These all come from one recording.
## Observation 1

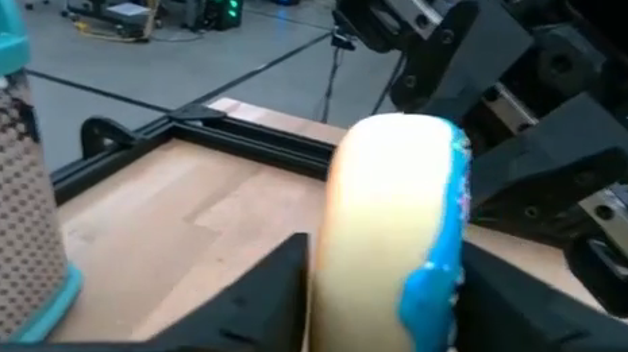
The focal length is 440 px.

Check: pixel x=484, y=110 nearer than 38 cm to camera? yes
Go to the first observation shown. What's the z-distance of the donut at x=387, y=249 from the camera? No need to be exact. approximately 8 cm
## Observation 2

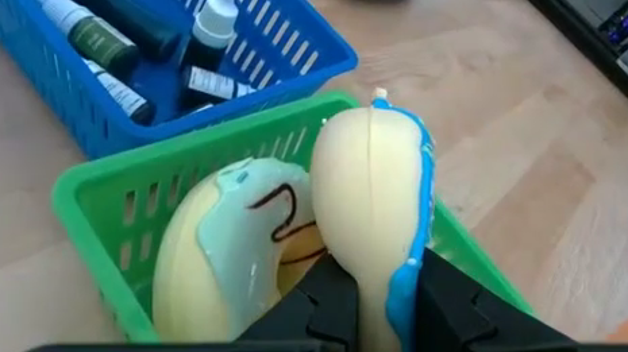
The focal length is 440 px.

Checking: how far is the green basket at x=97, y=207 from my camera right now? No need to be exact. approximately 12 cm
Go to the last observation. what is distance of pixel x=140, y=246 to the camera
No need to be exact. approximately 14 cm
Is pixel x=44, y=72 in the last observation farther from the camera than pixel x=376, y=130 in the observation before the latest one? yes
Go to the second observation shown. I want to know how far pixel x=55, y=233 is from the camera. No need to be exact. approximately 15 cm
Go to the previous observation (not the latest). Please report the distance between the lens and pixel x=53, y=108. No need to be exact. approximately 254 cm
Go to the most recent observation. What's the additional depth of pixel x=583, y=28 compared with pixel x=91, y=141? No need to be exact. approximately 43 cm
